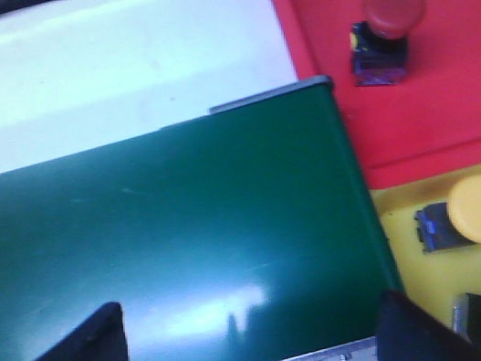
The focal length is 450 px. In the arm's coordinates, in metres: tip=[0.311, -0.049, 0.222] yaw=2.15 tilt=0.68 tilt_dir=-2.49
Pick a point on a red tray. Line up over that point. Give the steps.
Red tray: pixel (465, 109)
Spot straight below the gripper: (273, 344)
Gap right in the picture ≈ 0.146 m
Gap up in the picture ≈ 0.167 m
Picture right, in the arm's axes = (cos(yaw), sin(yaw)) = (cos(2.15), sin(2.15)) = (-0.547, 0.837)
Picture up, in the arm's axes = (-sin(yaw), cos(yaw)) = (-0.837, -0.547)
Move = gap right × picture right + gap up × picture up = 0.146 × (-0.547, 0.837) + 0.167 × (-0.837, -0.547) = (-0.220, 0.031) m
Target = tip + move = (0.311, -0.049) + (-0.220, 0.031) = (0.091, -0.018) m
Distance to move = √((-0.220)² + 0.031²) = 0.222 m
Lined up to begin with (within 0.02 m)? 0.222 ≥ 0.02, so no
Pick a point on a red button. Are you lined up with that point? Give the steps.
Red button: pixel (392, 18)
Spot straight below the gripper: (273, 344)
Gap right in the picture ≈ 0.079 m
Gap up in the picture ≈ 0.187 m
Picture right, in the arm's axes = (cos(yaw), sin(yaw)) = (cos(2.15), sin(2.15)) = (-0.547, 0.837)
Picture up, in the arm's axes = (-sin(yaw), cos(yaw)) = (-0.837, -0.547)
Move = gap right × picture right + gap up × picture up = 0.079 × (-0.547, 0.837) + 0.187 × (-0.837, -0.547) = (-0.200, -0.036) m
Target = tip + move = (0.311, -0.049) + (-0.200, -0.036) = (0.111, -0.085) m
Distance to move = √((-0.200)² + (-0.036)²) = 0.203 m
Lined up (within 0.02 m)? 0.203 ≥ 0.02, so no
